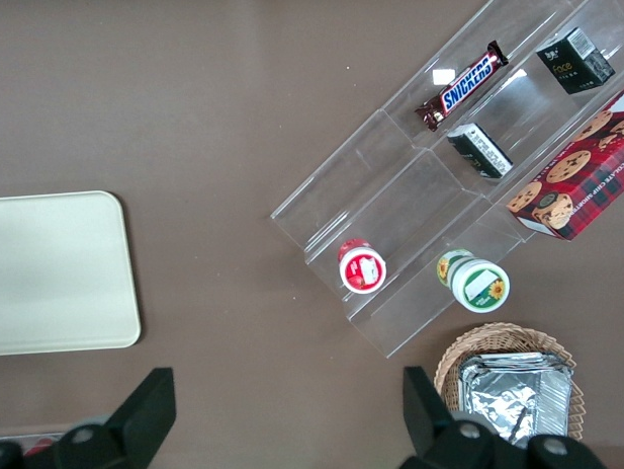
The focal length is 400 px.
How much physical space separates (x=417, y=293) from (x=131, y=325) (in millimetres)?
456

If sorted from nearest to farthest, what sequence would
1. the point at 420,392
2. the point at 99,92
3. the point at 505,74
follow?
1. the point at 420,392
2. the point at 505,74
3. the point at 99,92

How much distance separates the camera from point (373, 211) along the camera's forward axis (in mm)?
610

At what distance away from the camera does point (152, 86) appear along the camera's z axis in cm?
59.1

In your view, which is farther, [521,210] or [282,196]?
[282,196]

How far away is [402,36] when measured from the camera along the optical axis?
568mm

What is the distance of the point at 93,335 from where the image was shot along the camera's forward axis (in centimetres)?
66.5

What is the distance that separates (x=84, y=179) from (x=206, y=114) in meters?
0.215

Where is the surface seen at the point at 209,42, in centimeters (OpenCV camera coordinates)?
(-14.6, -27.5, 57.7)

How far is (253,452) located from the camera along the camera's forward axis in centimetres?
69.0

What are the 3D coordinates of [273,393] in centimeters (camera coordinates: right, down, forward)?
(-6.4, 26.5, 67.2)

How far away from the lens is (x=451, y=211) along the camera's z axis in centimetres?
60.7

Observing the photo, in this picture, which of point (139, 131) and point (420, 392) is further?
point (139, 131)

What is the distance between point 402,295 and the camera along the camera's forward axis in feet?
1.970

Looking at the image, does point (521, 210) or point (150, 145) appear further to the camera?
point (150, 145)

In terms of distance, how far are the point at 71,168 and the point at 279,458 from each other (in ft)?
1.892

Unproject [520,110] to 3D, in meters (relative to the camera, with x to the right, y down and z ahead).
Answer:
(0.298, -0.177, 0.572)

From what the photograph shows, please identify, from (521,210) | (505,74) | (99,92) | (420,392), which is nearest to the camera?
(420,392)

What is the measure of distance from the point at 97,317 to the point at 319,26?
1.852 feet

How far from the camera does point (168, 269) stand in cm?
64.1

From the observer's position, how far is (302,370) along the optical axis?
0.662 m

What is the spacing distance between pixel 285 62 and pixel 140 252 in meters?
0.367

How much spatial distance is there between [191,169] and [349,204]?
246 millimetres
